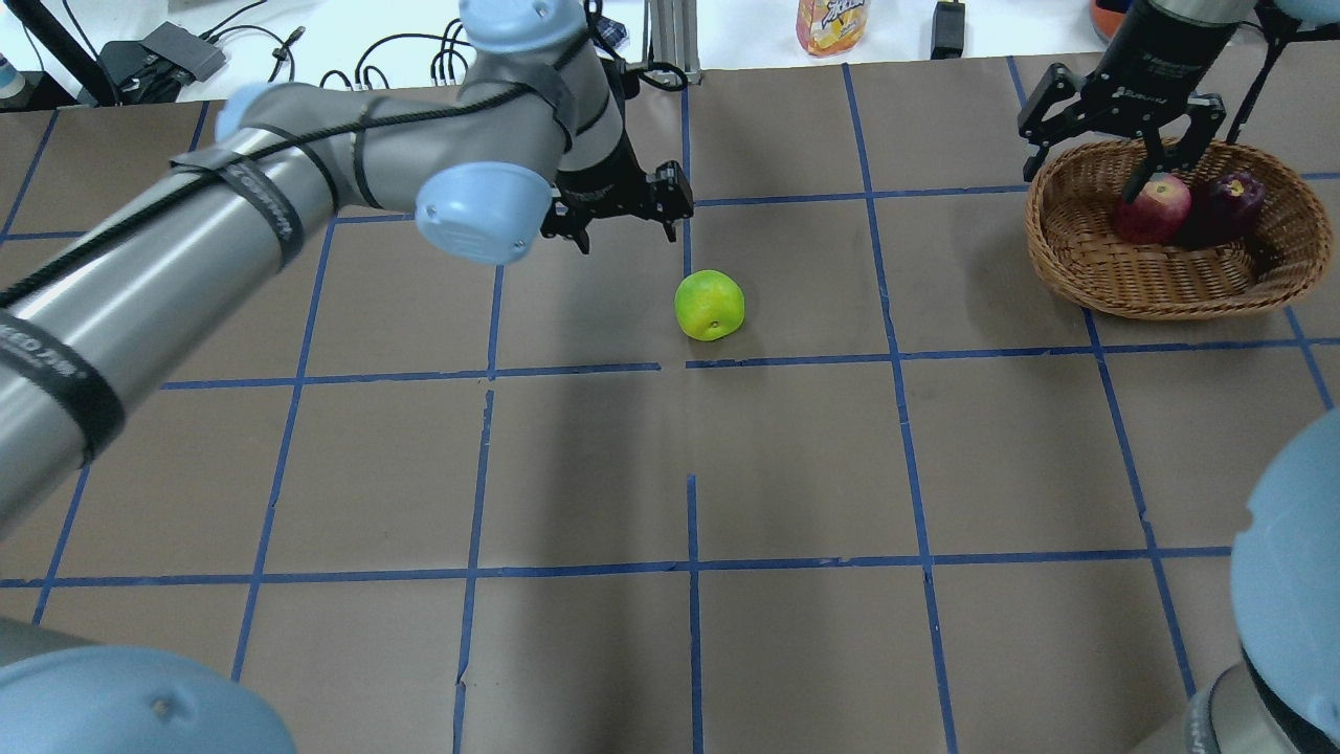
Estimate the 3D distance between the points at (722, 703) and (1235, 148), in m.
0.89
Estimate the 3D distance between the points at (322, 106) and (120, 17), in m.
1.25
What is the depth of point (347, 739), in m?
0.73
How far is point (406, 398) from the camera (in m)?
0.89
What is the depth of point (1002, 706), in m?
0.71
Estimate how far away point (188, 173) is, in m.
0.40
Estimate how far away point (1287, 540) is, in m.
0.26
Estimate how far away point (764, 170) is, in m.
0.99
